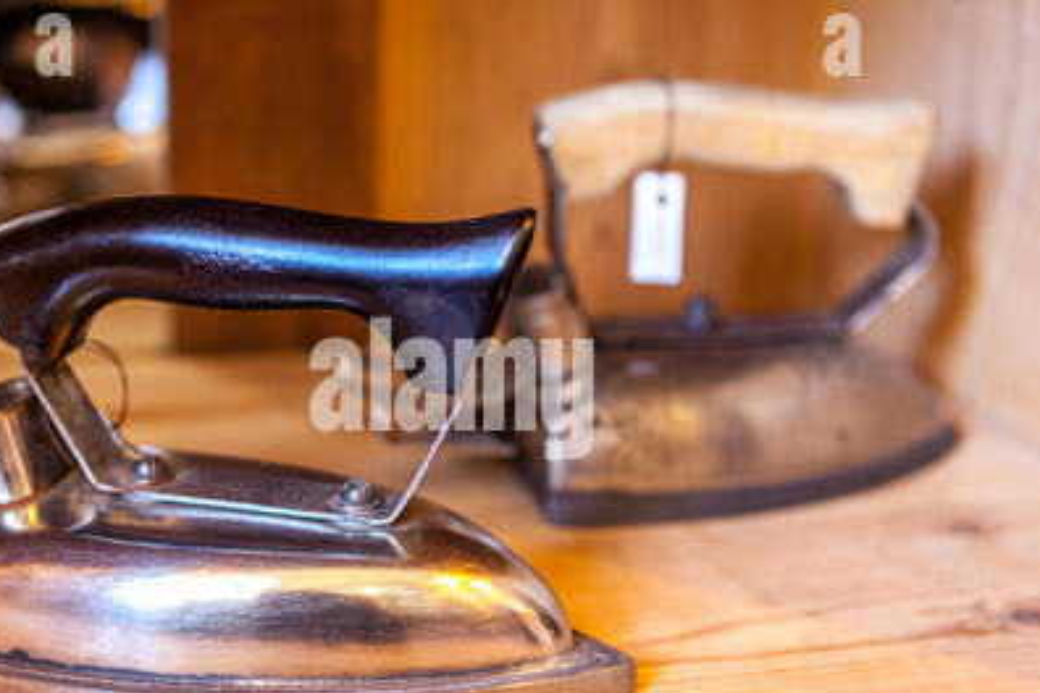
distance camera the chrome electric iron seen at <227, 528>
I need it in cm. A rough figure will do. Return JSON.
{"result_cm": 52}

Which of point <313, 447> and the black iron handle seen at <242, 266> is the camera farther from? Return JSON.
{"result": "point <313, 447>"}

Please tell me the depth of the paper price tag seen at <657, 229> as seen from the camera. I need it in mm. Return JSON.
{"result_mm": 680}

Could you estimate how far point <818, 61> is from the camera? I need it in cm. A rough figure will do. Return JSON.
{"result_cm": 81}

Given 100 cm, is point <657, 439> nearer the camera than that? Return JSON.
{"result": true}

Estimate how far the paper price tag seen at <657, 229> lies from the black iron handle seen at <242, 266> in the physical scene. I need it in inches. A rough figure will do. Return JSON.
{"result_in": 8}

